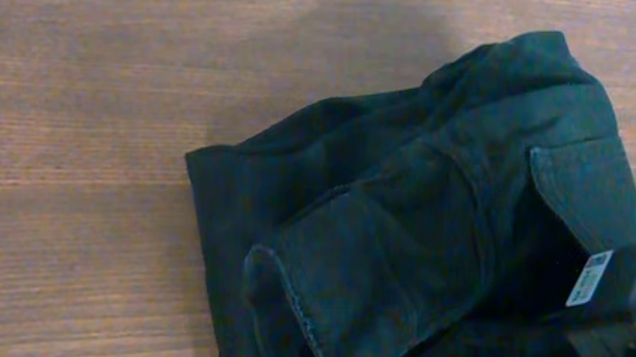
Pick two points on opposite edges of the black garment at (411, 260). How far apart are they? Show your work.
True span ≈ 20.7 cm
Edges: (214, 328), (633, 185)
Span in the image = sqrt((633 - 214)^2 + (328 - 185)^2) = 443 px
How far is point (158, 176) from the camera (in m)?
0.259
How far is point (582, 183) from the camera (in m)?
0.207
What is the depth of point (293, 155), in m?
0.262
